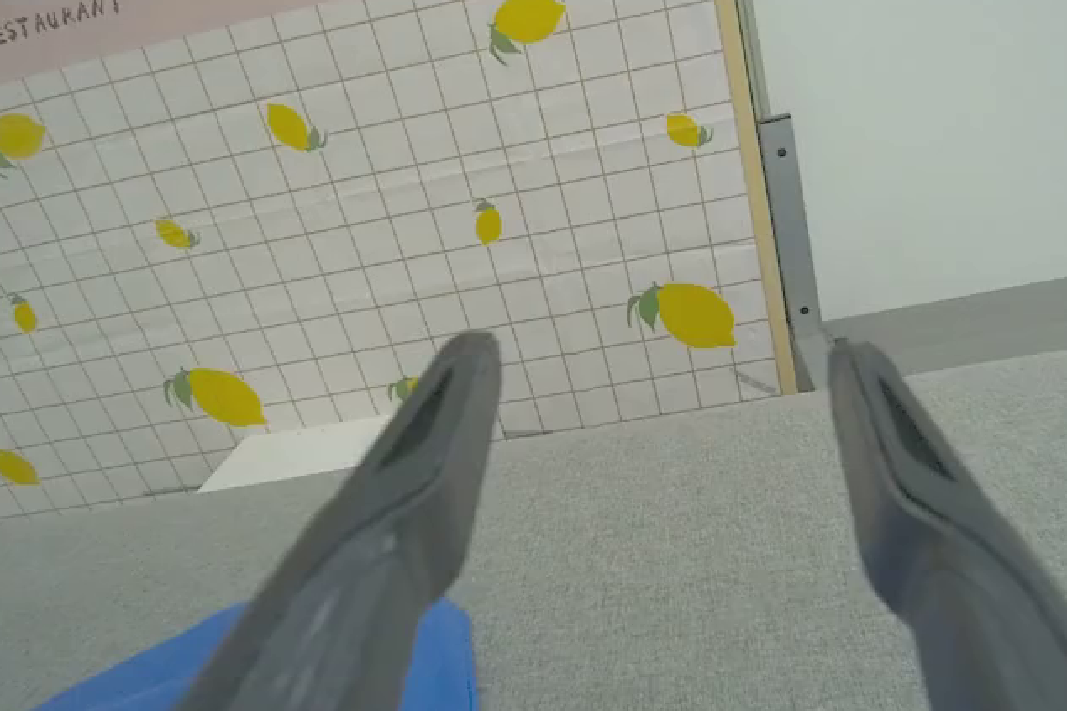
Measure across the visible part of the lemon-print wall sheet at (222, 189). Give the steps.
True size: about 47.0 cm
Edge pixels: (190, 36), (272, 430)
Apparent size = sqrt((272 - 190)^2 + (430 - 36)^2) = 402 px
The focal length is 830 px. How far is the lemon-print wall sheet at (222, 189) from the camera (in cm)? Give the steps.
Distance = focal length * true size / apparent size = 830 * 47.0 / 402 = 97.0 cm
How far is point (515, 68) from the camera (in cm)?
84.6
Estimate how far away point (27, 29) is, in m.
0.849
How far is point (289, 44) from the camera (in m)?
0.847
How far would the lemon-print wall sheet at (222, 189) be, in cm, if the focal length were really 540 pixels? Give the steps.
Distance = focal length * true size / apparent size = 540 * 47.0 / 402 = 63.1 cm
